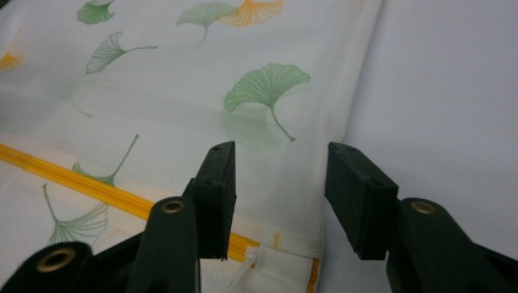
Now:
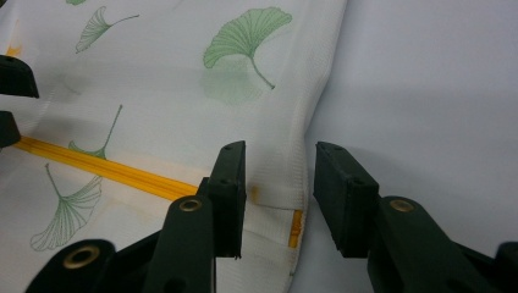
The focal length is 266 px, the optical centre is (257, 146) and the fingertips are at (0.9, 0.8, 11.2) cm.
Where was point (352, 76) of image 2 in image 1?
[366, 137]
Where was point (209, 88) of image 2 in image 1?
[230, 131]
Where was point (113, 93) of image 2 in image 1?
[127, 121]
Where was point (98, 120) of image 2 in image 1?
[109, 146]
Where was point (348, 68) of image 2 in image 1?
[363, 130]
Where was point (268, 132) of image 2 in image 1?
[288, 181]
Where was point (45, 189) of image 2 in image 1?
[40, 211]
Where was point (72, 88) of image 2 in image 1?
[82, 109]
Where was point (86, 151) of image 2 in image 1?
[92, 176]
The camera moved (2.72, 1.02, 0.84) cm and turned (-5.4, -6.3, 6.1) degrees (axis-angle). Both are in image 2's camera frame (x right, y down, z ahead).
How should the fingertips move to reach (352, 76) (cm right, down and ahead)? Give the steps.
In image 1: (366, 137)
Lens distortion: small
Without the rotation = (366, 137) rotated by (5.4, 6.3, -6.1) degrees = (400, 97)
Parallax in x = 400 - 352 = 48 px
Pixels from centre = 400 - 257 = 143 px
Depth = (focal length · move right - pixels from centre · move ahead) / parallax = (266 · 2.72 - 143 · 0.84) / 48 = (723.52 - 120.12) / 48 = 603.4 / 48 = 12.6 cm
Right of the camera = (x - centre x) · depth / focal length = (352 - 257) · 12.6 / 266 = 4.5 cm
Down from the camera = (y - centre y) · depth / focal length = (76 - 146) · 12.6 / 266 = -3.3 cm
Offset = (right, down, depth) - fingertips = (4.5, -3.3, 12.6) - (0.9, 0.8, 11.2) = (3.6, -4.1, 1.4) cm
Between the fingers? no
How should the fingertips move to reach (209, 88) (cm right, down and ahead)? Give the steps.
In image 1: (230, 131)
Lens distortion: small
Without the rotation = (230, 131) rotated by (5.4, 6.3, -6.1) degrees = (256, 107)
Parallax in x = 256 - 209 = 47 px
Pixels from centre = 256 - 257 = -1 px
Depth = (focal length · move right - pixels from centre · move ahead) / parallax = (266 · 2.72 - (-1) · 0.84) / 47 = (723.52 - (-0.84)) / 47 = 724.36 / 47 = 15.4 cm
Right of the camera = (x - centre x) · depth / focal length = (209 - 257) · 15.4 / 266 = -2.8 cm
Down from the camera = (y - centre y) · depth / focal length = (88 - 146) · 15.4 / 266 = -3.4 cm
Offset = (right, down, depth) - fingertips = (-2.8, -3.4, 15.4) - (0.9, 0.8, 11.2) = (-3.7, -4.2, 4.2) cm
Between the fingers? no
